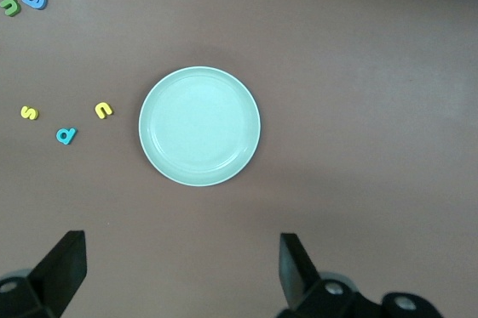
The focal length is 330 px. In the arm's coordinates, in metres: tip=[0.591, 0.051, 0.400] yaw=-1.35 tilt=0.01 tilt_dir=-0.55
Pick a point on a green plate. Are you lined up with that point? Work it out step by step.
Green plate: pixel (200, 126)
Spot straight below the gripper: (196, 130)
Error right in the picture ≈ 0.007 m
Error up in the picture ≈ 0.009 m
Picture right, in the arm's axes = (cos(yaw), sin(yaw)) = (cos(-1.35), sin(-1.35)) = (0.219, -0.976)
Picture up, in the arm's axes = (-sin(yaw), cos(yaw)) = (0.976, 0.219)
Move = error right · picture right + error up · picture up = 0.007 · (0.219, -0.976) + 0.009 · (0.976, 0.219) = (0.010, -0.005) m
Goal = tip + move = (0.591, 0.051) + (0.010, -0.005) = (0.601, 0.046) m
Distance to move = √(0.010² + (-0.005)²) = 0.011 m
Lined up (within 0.02 m)? 0.011 < 0.02, so yes
